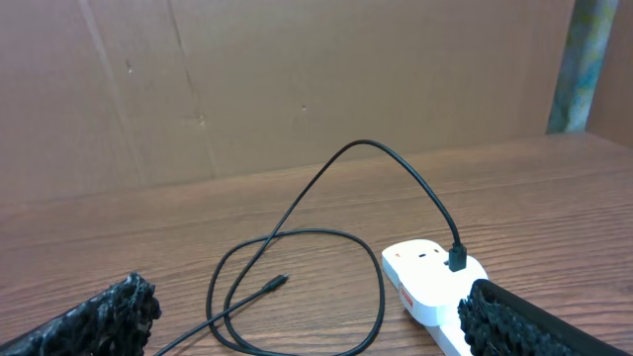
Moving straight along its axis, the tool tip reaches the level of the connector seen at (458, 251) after 137 millimetres.
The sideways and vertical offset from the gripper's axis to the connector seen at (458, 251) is 115 millimetres right and 90 millimetres down.
